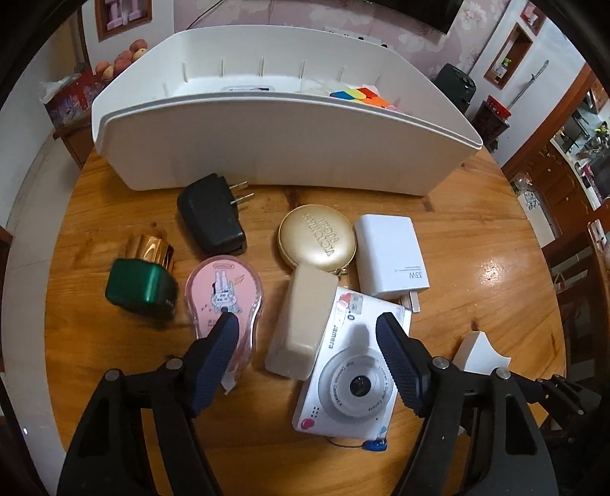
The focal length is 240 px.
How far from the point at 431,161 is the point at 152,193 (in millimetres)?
225

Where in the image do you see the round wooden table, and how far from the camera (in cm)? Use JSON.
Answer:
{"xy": [476, 236], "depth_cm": 20.8}

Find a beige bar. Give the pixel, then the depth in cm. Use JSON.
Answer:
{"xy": [301, 320], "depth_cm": 10.1}

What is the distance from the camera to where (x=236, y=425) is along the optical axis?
0.11 m

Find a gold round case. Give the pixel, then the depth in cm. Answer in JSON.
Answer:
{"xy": [318, 238], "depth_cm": 14.9}

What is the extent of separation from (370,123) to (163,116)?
0.12 m

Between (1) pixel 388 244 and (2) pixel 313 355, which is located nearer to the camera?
(2) pixel 313 355

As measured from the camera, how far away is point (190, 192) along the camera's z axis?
137mm

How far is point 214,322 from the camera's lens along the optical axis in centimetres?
11.6

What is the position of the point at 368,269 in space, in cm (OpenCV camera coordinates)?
(3.9, 0.9, 14.3)

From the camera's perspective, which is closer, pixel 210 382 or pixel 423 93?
pixel 210 382

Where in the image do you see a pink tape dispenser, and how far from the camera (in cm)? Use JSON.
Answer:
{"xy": [224, 293], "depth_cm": 12.3}

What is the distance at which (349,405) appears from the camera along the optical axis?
0.10 m

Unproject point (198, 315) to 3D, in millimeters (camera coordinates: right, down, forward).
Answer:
(-58, 33, 116)

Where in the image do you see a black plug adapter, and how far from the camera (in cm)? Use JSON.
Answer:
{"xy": [212, 213], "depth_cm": 13.4}

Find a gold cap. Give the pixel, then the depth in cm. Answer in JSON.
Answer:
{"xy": [156, 250], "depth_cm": 11.4}

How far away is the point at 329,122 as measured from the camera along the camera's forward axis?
12.0 cm

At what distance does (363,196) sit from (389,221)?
4.8 centimetres

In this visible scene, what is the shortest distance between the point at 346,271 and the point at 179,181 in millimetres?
138

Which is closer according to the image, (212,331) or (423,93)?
(212,331)

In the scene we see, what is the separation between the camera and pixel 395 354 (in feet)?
0.28

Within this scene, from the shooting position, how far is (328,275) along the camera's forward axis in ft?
0.40

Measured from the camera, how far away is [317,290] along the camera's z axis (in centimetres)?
11.4
